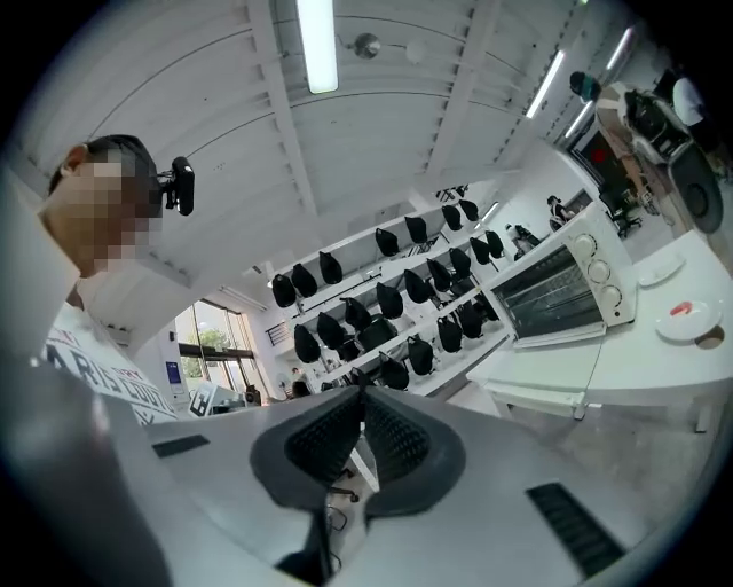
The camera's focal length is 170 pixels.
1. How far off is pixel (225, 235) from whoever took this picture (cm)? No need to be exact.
165 centimeters
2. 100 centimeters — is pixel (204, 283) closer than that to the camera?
No
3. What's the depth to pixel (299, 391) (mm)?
1166 millimeters
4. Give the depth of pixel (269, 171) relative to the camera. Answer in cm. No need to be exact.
134 centimeters
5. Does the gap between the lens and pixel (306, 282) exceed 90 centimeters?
Yes
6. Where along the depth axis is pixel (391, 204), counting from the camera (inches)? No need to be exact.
89 inches
